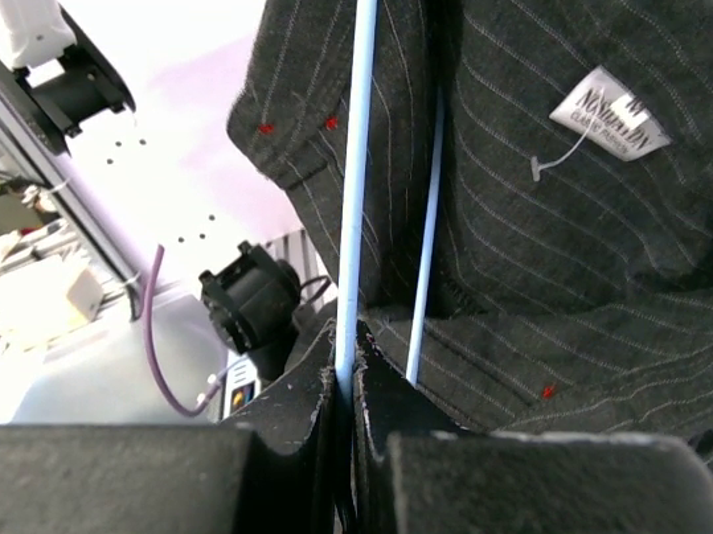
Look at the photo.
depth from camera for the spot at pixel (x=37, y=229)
50.2 in

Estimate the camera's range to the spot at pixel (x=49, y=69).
19.0 in

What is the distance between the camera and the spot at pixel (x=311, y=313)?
24.0 in

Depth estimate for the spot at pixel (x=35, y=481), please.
1.3 in

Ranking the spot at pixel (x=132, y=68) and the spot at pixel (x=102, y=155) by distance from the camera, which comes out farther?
the spot at pixel (x=132, y=68)

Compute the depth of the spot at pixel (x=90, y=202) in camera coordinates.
29.5 in

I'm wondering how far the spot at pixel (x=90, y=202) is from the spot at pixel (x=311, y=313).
15.4 in

